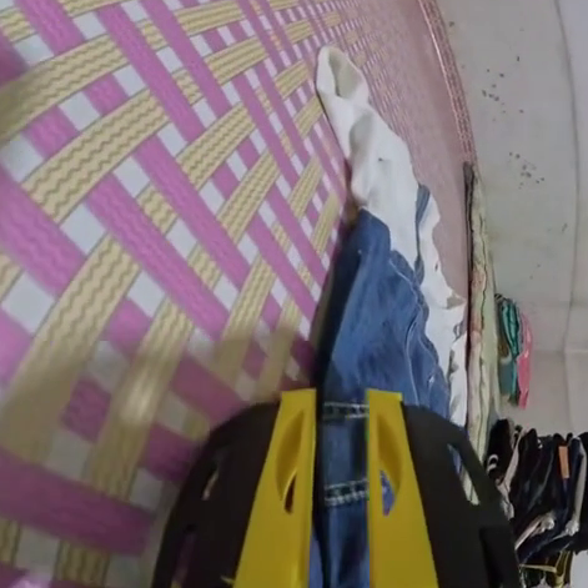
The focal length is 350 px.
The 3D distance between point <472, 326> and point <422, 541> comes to 93 cm.
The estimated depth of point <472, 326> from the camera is 87 cm.
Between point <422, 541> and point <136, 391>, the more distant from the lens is point <136, 391>.
